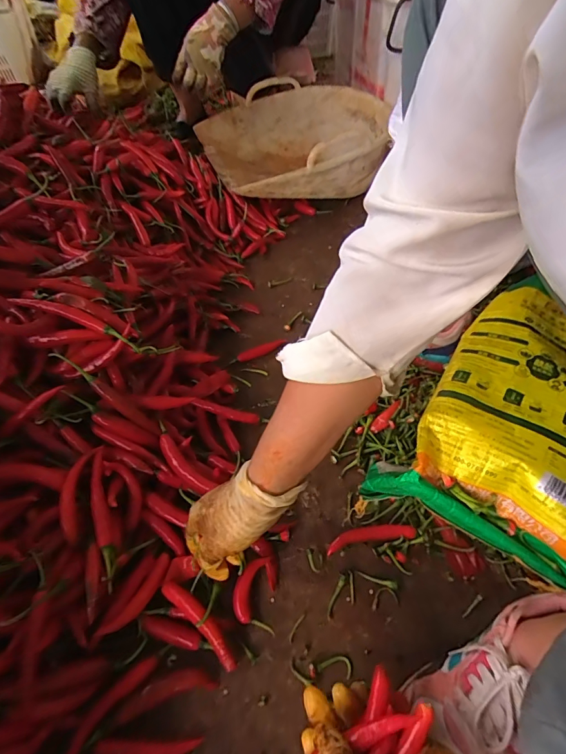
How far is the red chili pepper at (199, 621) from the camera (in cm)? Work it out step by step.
Edges: (167, 581), (236, 665)
True size ≈ 11.1 cm
Apparent size = sqrt((236 - 167)^2 + (665 - 581)^2) = 109 px
Focal length ≈ 390 px
Distance = focal length * true size / apparent size = 390 * 11.1 / 109 = 39.7 cm
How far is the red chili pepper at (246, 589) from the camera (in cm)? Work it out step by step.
Edges: (263, 557), (268, 632)
True size ≈ 8.2 cm
Apparent size = sqrt((268 - 263)^2 + (632 - 557)^2) = 75 px
Distance = focal length * true size / apparent size = 390 * 8.2 / 75 = 42.6 cm
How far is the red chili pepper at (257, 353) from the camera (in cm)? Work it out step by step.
Edges: (228, 363), (286, 342)
True size ≈ 10.3 cm
Apparent size = sqrt((286 - 228)^2 + (363 - 342)^2) = 62 px
Distance = focal length * true size / apparent size = 390 * 10.3 / 62 = 64.8 cm
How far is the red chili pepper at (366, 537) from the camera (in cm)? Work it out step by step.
Edges: (327, 549), (417, 531)
True size ≈ 11.0 cm
Apparent size = sqrt((417 - 327)^2 + (549 - 531)^2) = 92 px
Distance = focal length * true size / apparent size = 390 * 11.0 / 92 = 46.6 cm
